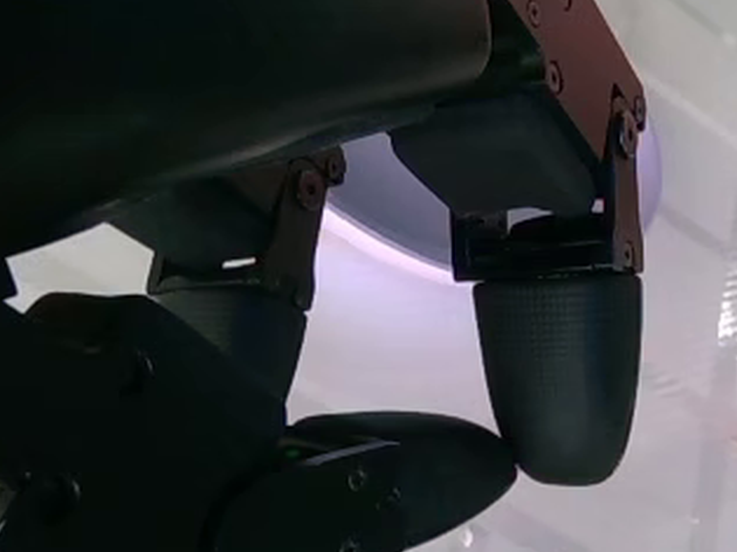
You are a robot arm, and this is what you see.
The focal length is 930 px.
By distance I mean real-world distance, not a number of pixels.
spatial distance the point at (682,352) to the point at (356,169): 0.156 m
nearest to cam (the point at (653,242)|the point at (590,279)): The point at (590,279)
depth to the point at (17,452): 0.081 m
